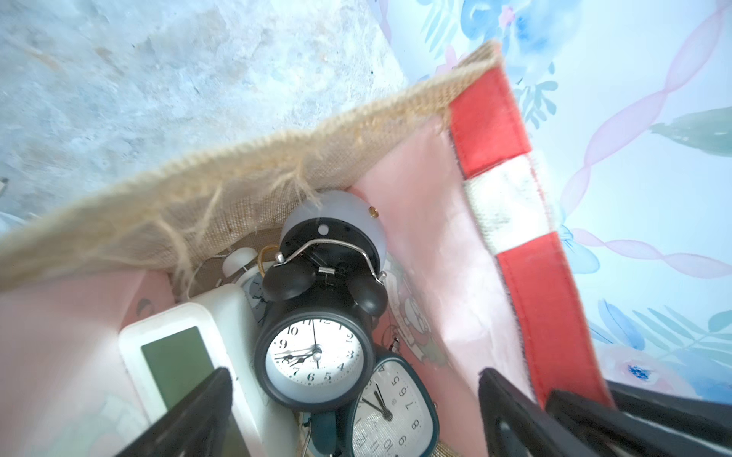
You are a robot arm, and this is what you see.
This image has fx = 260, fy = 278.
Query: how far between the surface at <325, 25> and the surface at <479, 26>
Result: ~22.4 cm.
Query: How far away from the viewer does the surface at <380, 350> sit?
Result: ~21.0 cm.
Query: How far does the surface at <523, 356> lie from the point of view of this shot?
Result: ~13.7 cm.
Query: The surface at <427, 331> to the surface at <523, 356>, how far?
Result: ~7.4 cm.
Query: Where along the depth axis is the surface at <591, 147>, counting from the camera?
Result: ~33.6 cm.
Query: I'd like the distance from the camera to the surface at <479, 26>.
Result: ~37.2 cm.
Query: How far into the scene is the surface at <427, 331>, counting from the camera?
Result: ~20.1 cm.
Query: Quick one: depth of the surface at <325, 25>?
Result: ~37.6 cm.
